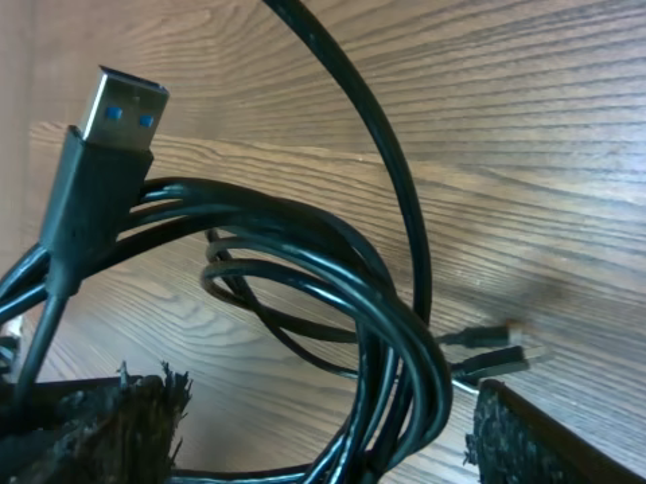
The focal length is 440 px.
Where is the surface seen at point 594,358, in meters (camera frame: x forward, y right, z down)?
(0.222, 0.140, 0.060)

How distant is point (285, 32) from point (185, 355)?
32.4cm

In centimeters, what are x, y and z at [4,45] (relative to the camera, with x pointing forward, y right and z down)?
(68.2, -49.7, -30.8)

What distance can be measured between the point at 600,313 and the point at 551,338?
0.028 metres

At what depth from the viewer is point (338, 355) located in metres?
0.327

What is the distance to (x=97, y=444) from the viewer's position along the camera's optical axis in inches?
2.52

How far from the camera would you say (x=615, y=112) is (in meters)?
0.212

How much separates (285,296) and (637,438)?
0.243 metres

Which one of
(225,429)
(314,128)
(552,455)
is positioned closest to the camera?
(552,455)

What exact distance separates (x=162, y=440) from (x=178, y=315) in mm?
397

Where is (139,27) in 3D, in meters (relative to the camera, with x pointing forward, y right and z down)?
(0.495, -0.209, -0.244)

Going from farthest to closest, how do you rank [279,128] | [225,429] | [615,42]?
[225,429] → [279,128] → [615,42]

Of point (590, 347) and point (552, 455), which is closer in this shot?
point (552, 455)

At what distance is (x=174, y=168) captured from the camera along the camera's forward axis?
45.5 centimetres

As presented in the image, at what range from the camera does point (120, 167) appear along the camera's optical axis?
82mm

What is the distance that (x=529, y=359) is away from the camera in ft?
0.792

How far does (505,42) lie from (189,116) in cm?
30.6

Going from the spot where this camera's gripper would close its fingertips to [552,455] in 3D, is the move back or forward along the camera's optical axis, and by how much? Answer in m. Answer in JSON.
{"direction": "back", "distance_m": 0.031}

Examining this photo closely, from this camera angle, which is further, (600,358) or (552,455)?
(600,358)

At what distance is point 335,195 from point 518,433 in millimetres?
260

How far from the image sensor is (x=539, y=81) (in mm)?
234

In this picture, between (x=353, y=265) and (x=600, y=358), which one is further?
(x=600, y=358)

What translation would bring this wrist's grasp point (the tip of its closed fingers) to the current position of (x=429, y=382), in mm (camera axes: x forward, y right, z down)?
(10, 24, 0)

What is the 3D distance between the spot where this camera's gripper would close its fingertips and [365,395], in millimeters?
23

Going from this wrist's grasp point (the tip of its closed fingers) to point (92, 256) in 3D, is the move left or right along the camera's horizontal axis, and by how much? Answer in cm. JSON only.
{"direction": "left", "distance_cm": 4.9}

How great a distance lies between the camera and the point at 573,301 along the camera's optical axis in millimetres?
227

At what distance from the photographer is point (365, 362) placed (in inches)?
4.40
